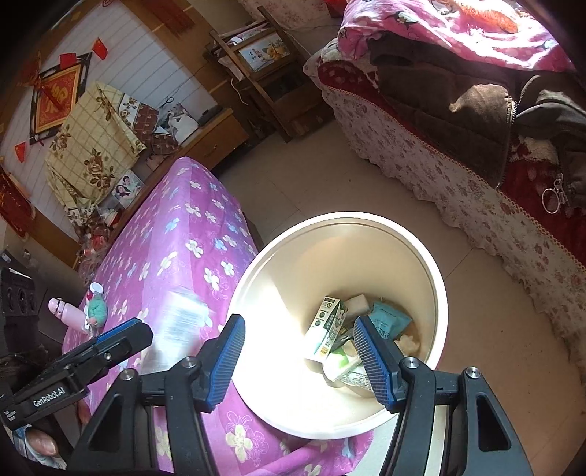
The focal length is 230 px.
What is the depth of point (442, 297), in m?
0.169
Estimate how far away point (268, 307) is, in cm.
34.1
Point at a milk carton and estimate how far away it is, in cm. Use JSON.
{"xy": [326, 330], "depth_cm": 38.4}
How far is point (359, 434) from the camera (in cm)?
14.4
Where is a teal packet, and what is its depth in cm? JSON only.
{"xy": [390, 322], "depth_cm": 38.4}
